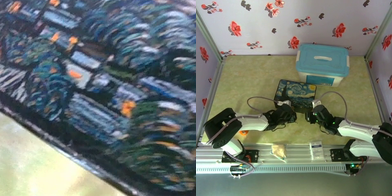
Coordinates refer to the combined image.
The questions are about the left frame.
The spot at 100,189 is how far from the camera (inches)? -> It's roughly 6.2 inches from the lens.
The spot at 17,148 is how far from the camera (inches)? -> It's roughly 7.2 inches from the lens.
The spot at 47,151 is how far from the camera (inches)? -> It's roughly 6.9 inches from the lens.
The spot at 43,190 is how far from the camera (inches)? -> It's roughly 6.6 inches from the lens.
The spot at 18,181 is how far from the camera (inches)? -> It's roughly 6.9 inches from the lens.
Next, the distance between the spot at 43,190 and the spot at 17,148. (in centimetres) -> The distance is about 3.0 centimetres.
